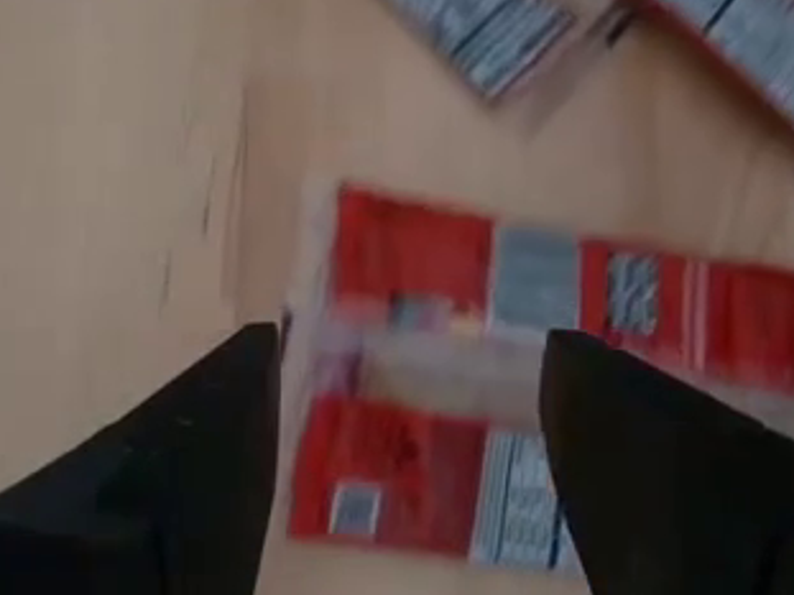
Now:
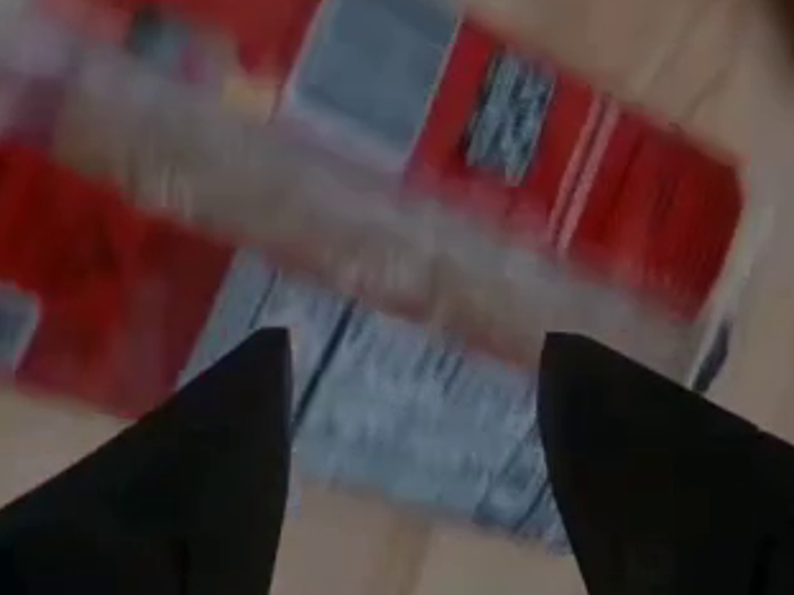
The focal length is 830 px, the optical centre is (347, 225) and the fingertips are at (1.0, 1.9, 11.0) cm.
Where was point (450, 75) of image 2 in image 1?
[585, 278]
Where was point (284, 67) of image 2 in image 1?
[483, 305]
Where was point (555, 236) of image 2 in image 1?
[691, 362]
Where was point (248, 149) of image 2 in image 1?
[475, 362]
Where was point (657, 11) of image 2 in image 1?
[713, 192]
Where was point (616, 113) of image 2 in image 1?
[706, 268]
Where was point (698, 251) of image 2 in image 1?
out of view
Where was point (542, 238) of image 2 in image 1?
[682, 366]
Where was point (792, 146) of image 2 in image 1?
out of view
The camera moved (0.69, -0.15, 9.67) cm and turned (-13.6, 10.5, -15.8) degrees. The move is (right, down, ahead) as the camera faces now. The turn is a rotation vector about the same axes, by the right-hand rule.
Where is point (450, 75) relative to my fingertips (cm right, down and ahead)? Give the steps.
In image 1: (585, 278)
Lens distortion: small
Without the rotation = (585, 278) rotated by (13.6, -10.5, 15.8) degrees = (433, 124)
Shift in y = 124 - 75 = 49 px
Pixels from centre = 124 - 225 = -101 px
Depth = (focal length × move down - pixels from centre × move ahead) / shift = (830 × (-0.15) - (-101) × 9.67) / 49 = (-124.5 - (-976.67)) / 49 = 852.17 / 49 = 17.4 cm
Right of the camera = (x - centre x) × depth / focal length = (450 - 347) × 17.4 / 830 = 2.2 cm
Down from the camera = (y - centre y) × depth / focal length = (75 - 225) × 17.4 / 830 = -3.1 cm
From the fingertips = (right, down, depth) - fingertips = (2.2, -3.1, 17.4) - (1.0, 1.9, 11.0) = (1.2, -5.0, 6.4) cm
Is that point where the fingertips would close? no
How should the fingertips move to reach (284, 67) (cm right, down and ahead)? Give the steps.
In image 1: (483, 305)
Lens distortion: small
Without the rotation = (483, 305) rotated by (13.6, -10.5, 15.8) degrees = (331, 122)
Shift in y = 122 - 67 = 55 px
Pixels from centre = 122 - 225 = -103 px
Depth = (focal length × move down - pixels from centre × move ahead) / shift = (830 × (-0.15) - (-103) × 9.67) / 55 = (-124.5 - (-996.01)) / 55 = 871.51 / 55 = 15.8 cm
Right of the camera = (x - centre x) × depth / focal length = (284 - 347) × 15.8 / 830 = -1.2 cm
Down from the camera = (y - centre y) × depth / focal length = (67 - 225) × 15.8 / 830 = -3.0 cm
From the fingertips = (right, down, depth) - fingertips = (-1.2, -3.0, 15.8) - (1.0, 1.9, 11.0) = (-2.2, -4.9, 4.8) cm
Is that point where the fingertips would close? no
